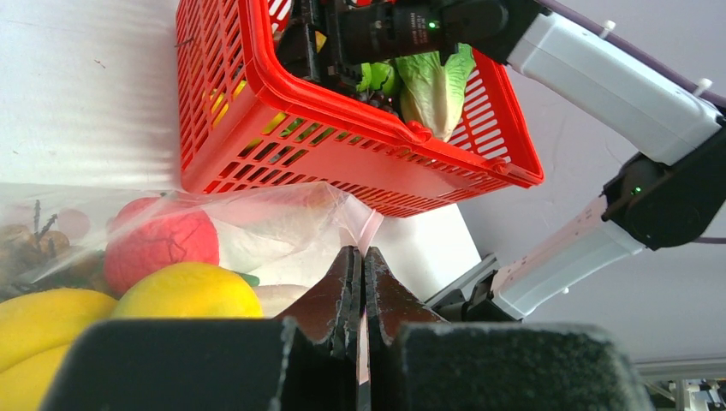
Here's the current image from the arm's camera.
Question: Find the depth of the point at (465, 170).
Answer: 443 mm

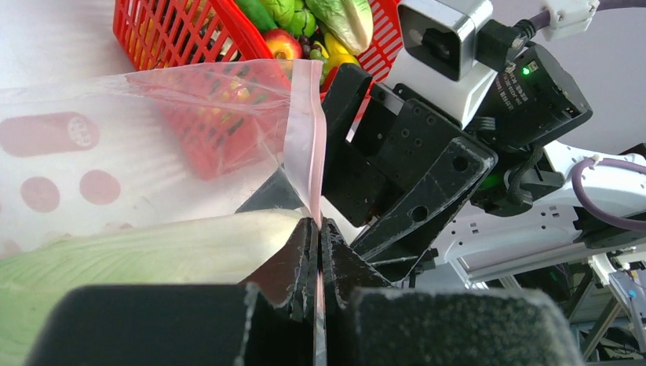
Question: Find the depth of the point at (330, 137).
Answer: 215 mm

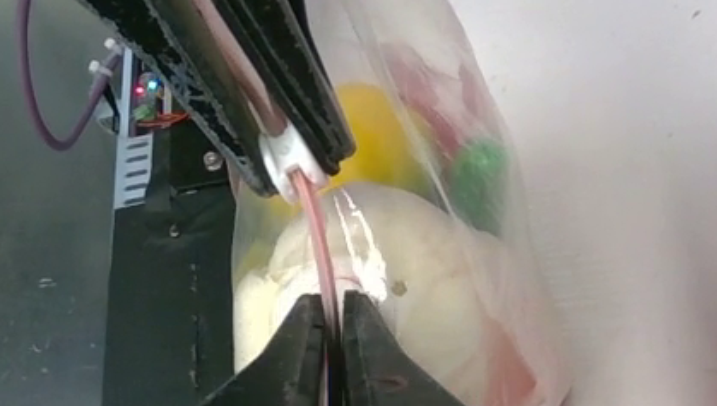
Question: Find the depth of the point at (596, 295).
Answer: 423 mm

